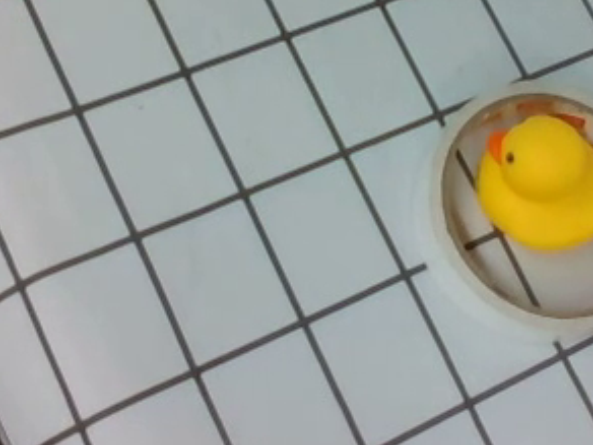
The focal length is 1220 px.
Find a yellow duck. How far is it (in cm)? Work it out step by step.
Location: (545, 187)
Edges: (504, 133), (584, 240)
Apparent size = sqrt((584 - 504)**2 + (240 - 133)**2) = 134 px
Physical size ~ 4.8 cm
Distance = focal length * physical size / apparent size = 1220 * 4.8 / 134 = 43.7 cm
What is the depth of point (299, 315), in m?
0.411
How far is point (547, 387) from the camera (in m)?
0.424
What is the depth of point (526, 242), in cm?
43.0
